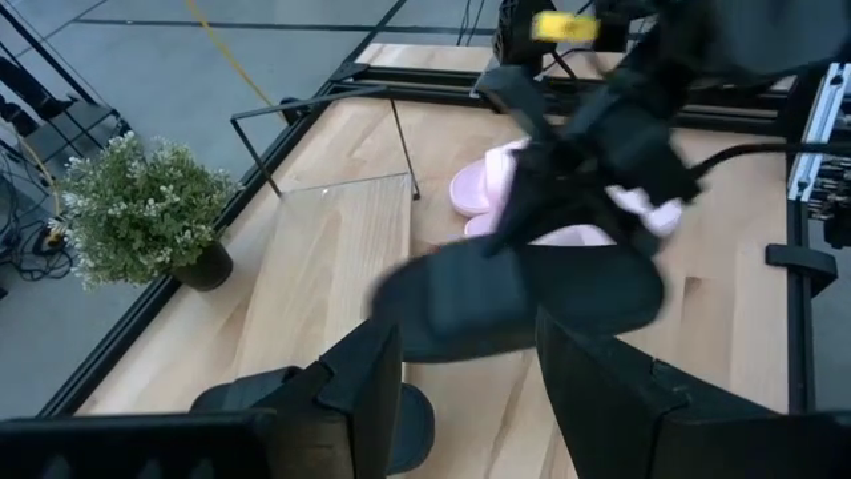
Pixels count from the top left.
Straight-line range from the fingertips to the held slide @ (517, 300): 19cm.
